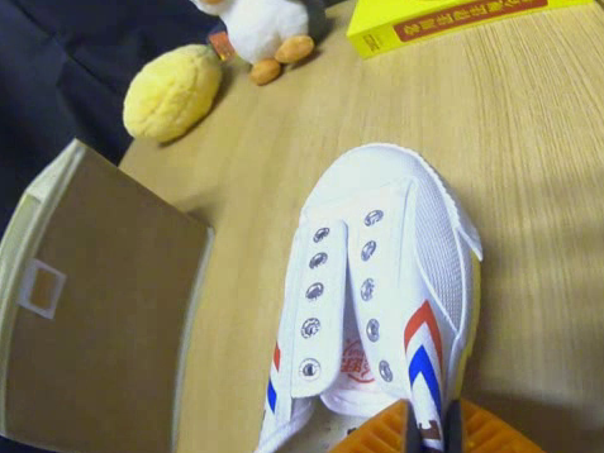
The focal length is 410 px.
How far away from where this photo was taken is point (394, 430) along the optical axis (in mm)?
110

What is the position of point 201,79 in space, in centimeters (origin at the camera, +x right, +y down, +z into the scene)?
(-15.3, -23.0, 54.1)

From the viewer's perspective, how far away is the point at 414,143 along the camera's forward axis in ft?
0.951

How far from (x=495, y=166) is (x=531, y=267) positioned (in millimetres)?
82

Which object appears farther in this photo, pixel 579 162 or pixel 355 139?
pixel 355 139

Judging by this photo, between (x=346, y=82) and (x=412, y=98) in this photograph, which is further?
(x=346, y=82)

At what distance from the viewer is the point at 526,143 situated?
231 millimetres

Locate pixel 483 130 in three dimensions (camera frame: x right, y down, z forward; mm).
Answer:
(120, -77, 257)

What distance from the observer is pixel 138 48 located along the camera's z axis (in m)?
0.918

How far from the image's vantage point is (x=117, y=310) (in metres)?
0.290

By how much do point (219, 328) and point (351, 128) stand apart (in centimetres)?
21.7

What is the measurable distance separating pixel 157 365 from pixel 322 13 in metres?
0.485

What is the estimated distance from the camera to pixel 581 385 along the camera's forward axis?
14.7 cm

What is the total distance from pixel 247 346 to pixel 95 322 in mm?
118

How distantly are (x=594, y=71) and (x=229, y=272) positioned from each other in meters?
0.338

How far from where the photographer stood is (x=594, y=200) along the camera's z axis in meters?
0.185

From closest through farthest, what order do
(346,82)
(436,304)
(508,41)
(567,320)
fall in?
(436,304), (567,320), (508,41), (346,82)

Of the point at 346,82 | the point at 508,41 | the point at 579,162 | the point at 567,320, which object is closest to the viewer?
the point at 567,320

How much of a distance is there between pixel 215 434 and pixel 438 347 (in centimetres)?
22.7

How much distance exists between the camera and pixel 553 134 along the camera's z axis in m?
0.221

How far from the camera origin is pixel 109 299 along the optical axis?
0.286 m

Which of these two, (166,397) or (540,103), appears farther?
(166,397)

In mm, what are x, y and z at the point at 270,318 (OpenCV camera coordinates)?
(-25, 74, 292)
